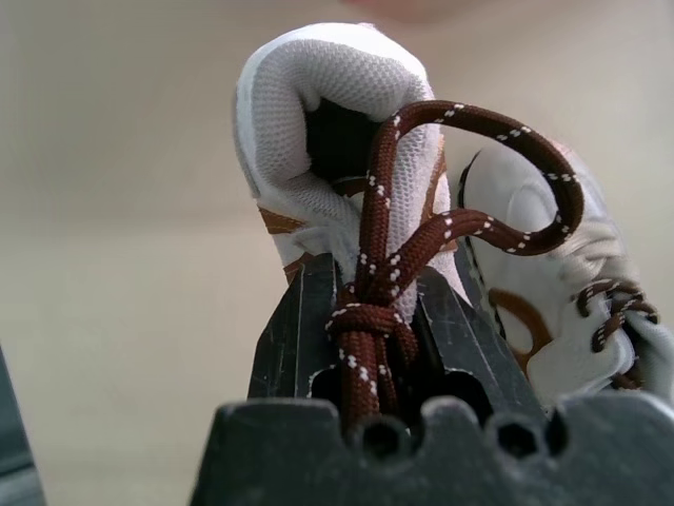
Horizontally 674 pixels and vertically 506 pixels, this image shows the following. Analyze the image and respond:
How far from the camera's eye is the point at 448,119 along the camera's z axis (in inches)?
2.69

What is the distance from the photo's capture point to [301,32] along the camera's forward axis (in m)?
0.071

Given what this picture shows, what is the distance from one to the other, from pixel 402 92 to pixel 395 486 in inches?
2.39

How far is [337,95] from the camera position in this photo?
0.245 feet

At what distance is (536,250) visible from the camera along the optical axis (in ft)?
0.245

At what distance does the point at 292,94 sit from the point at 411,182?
0.089 feet

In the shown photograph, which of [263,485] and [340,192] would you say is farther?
[340,192]

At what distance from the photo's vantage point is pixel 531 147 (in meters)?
0.068

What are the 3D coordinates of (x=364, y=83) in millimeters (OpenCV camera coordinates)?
(6, -29, 72)

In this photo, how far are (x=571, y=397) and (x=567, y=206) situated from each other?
3.1cm

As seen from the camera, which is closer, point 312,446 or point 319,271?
point 312,446

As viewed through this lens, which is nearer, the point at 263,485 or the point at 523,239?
the point at 263,485

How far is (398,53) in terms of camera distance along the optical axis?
7.1 cm

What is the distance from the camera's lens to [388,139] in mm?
66

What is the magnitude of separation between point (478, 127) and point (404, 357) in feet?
0.130

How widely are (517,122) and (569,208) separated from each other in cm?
1.7

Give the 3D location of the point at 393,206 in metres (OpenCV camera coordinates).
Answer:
(0.010, -0.008, 0.070)

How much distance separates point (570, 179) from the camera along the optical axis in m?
0.068

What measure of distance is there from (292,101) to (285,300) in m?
0.036

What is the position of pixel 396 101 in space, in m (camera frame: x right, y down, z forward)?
(0.011, -0.027, 0.073)

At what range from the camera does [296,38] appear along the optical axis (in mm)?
71
